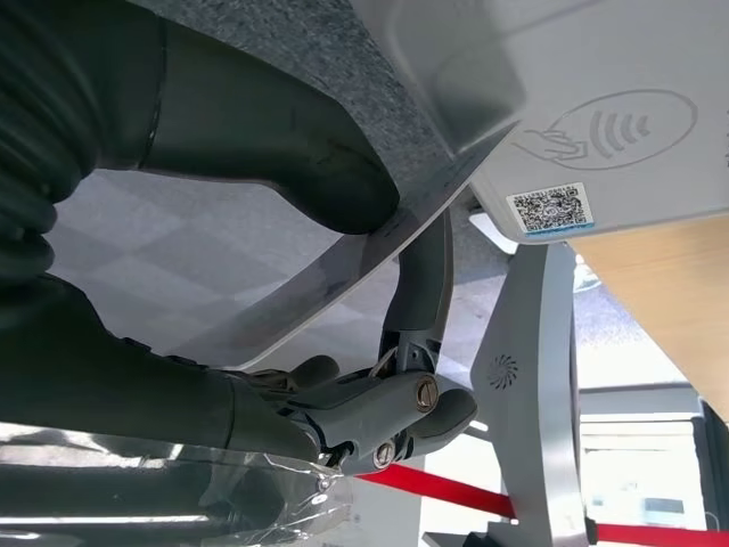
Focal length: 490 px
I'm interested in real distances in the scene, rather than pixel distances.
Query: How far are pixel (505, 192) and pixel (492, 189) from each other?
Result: 0.004 m
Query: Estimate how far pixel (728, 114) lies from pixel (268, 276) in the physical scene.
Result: 2.217 m
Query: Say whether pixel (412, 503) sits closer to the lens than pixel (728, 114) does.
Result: No
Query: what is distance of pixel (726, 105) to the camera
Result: 0.102 m
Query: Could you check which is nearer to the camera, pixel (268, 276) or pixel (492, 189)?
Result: Pixel (492, 189)
